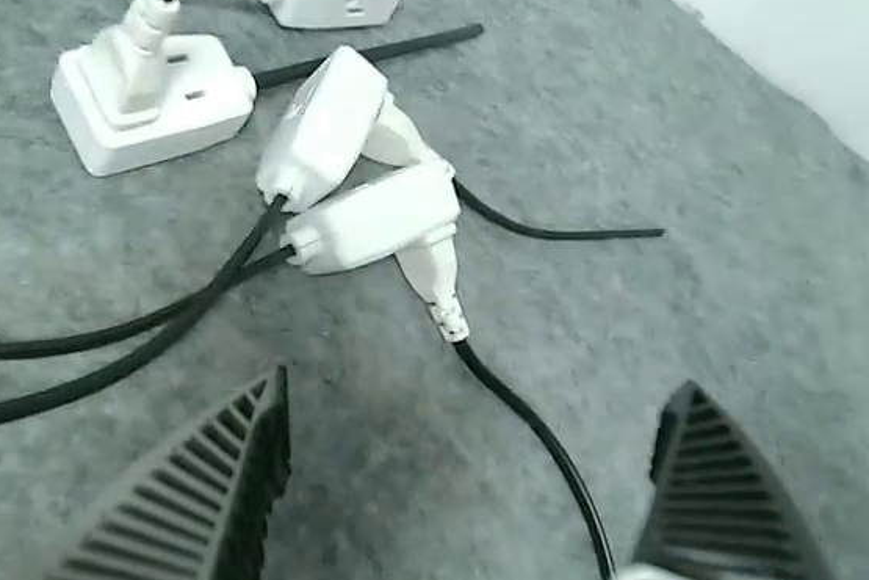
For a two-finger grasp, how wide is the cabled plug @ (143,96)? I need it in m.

0.052 m

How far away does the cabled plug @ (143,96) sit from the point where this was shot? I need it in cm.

17.7 cm

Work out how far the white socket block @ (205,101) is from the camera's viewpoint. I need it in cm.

20.0 cm

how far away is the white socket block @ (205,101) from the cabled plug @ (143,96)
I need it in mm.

25 mm

